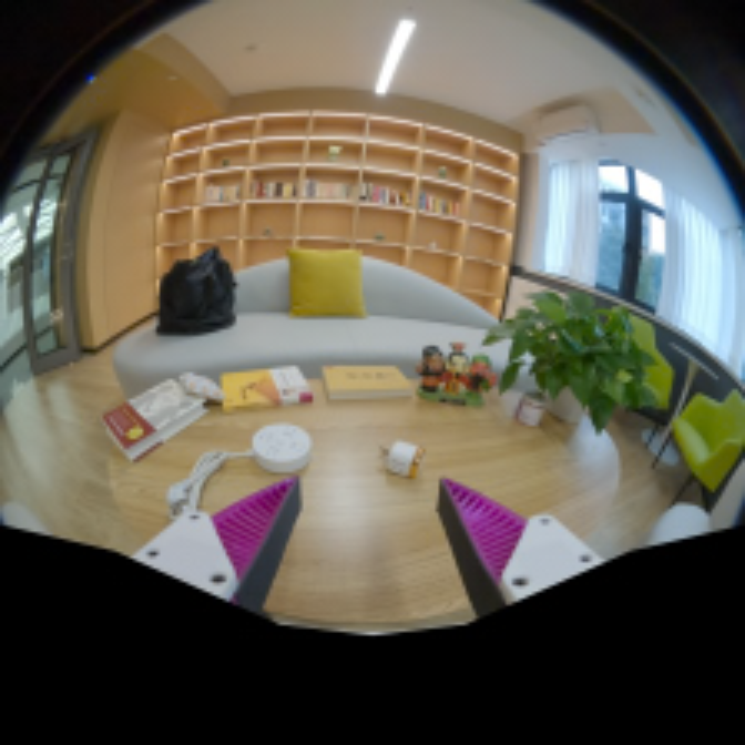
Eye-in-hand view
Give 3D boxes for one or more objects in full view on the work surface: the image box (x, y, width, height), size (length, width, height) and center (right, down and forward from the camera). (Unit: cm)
1. white round power strip: [253, 422, 60, 50], [9.7, 9.2, 3.0], [-14.8, 12.5, 45.3] cm

